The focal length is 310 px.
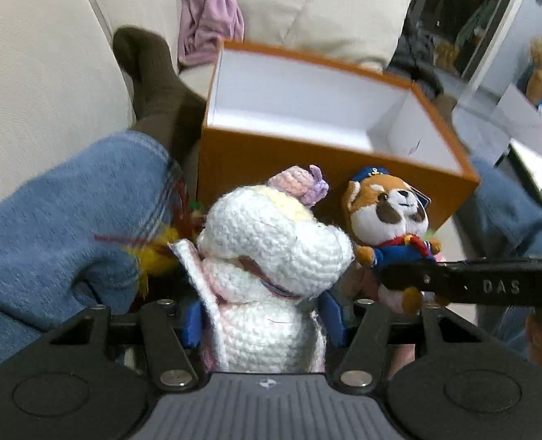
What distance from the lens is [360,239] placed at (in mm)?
253

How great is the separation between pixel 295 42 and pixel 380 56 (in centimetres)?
19.5

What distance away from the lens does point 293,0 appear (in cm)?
53.8

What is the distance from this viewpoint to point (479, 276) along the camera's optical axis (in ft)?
0.459

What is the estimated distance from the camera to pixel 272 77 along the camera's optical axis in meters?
0.410

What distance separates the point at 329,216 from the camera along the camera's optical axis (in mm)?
330

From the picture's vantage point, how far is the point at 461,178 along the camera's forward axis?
0.968ft

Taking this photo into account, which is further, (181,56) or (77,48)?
(181,56)

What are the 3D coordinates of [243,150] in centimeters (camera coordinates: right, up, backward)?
(-2.4, 6.0, -25.8)

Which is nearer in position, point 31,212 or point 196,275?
point 196,275

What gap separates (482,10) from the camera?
82.63 inches

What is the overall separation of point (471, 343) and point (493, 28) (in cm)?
314.5

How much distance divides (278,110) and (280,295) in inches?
15.23

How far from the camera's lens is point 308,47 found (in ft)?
1.838

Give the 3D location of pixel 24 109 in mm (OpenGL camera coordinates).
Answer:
(-232, 103, -204)

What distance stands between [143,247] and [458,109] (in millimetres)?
2295

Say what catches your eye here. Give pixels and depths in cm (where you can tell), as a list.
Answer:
- pink garment (210, 19): 49.1 cm
- feather toy (161, 249)

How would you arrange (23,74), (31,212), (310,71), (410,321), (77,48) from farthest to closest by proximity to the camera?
(310,71) → (77,48) → (23,74) → (31,212) → (410,321)
